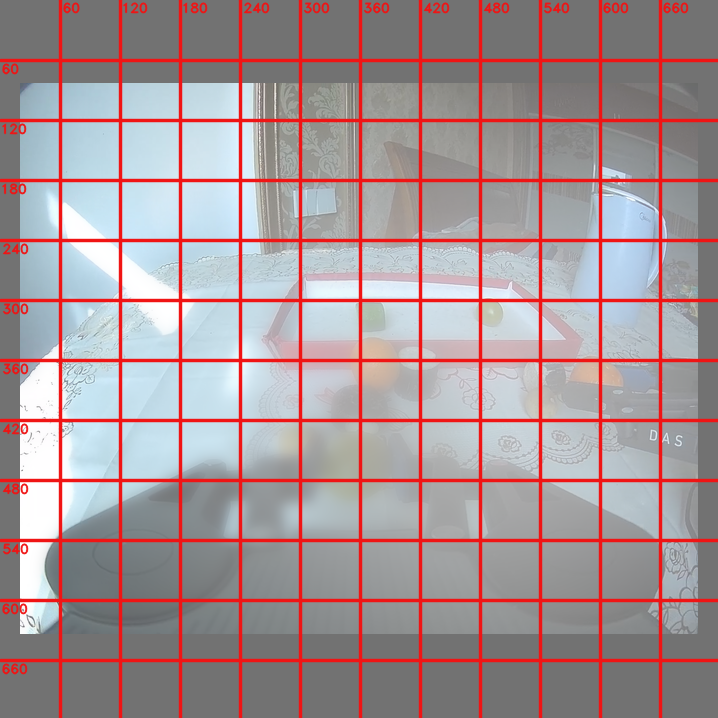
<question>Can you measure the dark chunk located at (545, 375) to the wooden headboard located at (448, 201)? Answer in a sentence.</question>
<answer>The distance is about 1435 mm.</answer>
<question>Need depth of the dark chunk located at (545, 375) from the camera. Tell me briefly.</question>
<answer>Close to 237 mm.</answer>
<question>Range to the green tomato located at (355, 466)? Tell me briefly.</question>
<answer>Estimated at 126 mm.</answer>
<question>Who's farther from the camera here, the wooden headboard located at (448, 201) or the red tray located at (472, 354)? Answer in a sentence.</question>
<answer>The wooden headboard is farther.</answer>
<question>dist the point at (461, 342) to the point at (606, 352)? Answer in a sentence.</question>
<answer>It comes to 241 mm.</answer>
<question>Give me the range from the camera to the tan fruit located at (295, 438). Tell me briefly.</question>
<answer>Roughly 190 mm.</answer>
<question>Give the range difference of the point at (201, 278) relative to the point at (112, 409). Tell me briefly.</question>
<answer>Roughly 314 mm farther from the camera.</answer>
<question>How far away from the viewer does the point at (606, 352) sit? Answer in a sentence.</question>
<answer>It's about 319 mm away.</answer>
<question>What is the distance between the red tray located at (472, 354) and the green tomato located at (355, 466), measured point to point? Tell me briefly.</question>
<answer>Straight line: 193 mm.</answer>
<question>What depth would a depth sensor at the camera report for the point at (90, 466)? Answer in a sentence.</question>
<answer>Its depth is about 173 mm.</answer>
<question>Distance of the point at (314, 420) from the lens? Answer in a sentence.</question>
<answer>I'd estimate 234 mm.</answer>
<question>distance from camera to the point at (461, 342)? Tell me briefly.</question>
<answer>Somewhere near 268 mm.</answer>
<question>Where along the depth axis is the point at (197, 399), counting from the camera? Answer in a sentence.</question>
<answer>I'd estimate 249 mm.</answer>
